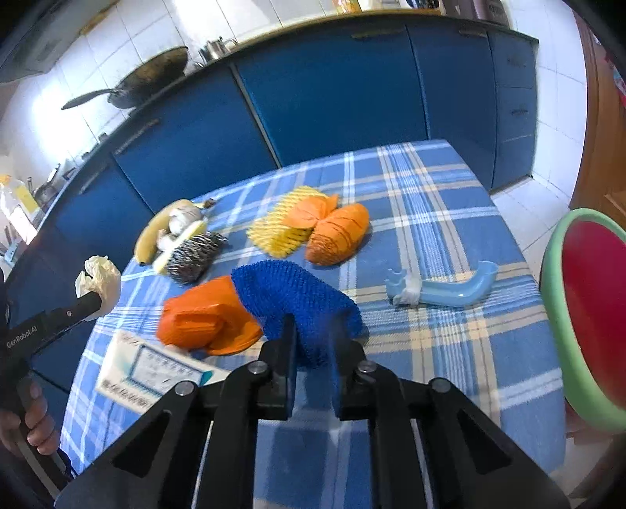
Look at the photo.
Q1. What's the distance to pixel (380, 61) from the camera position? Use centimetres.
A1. 44.1 centimetres

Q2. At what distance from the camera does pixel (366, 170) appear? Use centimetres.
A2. 27.7 centimetres

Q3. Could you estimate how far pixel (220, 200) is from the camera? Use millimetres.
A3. 360 millimetres

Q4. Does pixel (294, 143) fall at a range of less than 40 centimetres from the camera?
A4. no

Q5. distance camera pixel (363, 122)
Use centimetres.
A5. 55.6 centimetres

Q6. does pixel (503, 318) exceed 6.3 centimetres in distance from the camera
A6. yes

